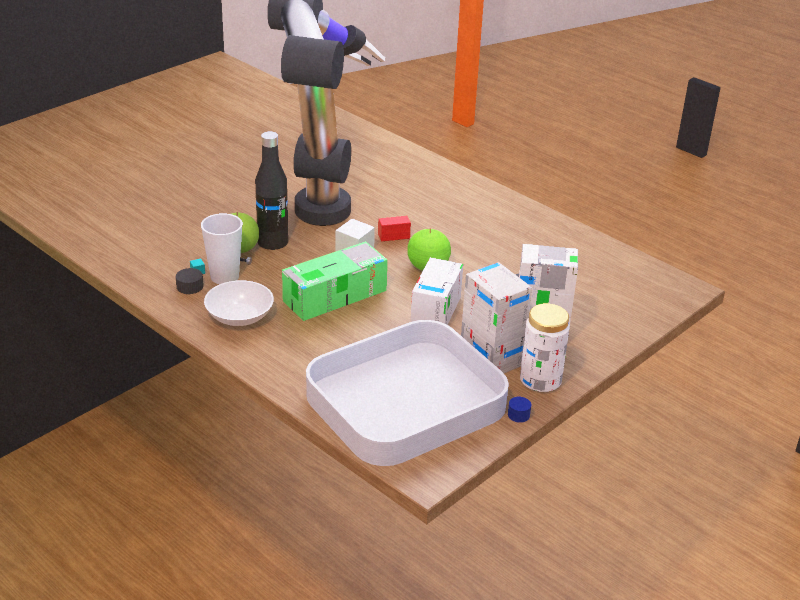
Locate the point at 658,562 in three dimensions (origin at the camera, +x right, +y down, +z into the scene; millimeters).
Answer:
(626, 636, 2883)

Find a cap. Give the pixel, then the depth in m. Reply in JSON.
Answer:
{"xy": [519, 409], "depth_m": 1.897}

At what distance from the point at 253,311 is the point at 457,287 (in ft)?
1.205

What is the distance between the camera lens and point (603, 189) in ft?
14.344

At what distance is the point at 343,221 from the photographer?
2.394 metres

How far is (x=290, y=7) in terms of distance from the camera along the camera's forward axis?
239.7cm

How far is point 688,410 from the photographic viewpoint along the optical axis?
335.6 centimetres

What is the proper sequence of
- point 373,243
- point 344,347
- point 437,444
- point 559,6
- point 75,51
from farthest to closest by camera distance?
point 559,6 → point 75,51 → point 373,243 → point 344,347 → point 437,444

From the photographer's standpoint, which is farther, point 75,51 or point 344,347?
point 75,51

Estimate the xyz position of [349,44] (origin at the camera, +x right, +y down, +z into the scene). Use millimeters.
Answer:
(-109, -550, 2564)

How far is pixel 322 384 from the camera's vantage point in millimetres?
1965

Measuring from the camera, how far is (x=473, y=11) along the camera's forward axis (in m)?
4.469

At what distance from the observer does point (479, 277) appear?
195.4cm

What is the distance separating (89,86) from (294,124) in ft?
1.657

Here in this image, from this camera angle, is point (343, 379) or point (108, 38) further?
point (108, 38)

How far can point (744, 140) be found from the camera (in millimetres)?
4735

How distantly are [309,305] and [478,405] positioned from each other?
0.400 metres

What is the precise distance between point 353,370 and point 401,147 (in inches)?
31.93

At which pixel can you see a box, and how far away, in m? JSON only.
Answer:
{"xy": [496, 315], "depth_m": 1.923}
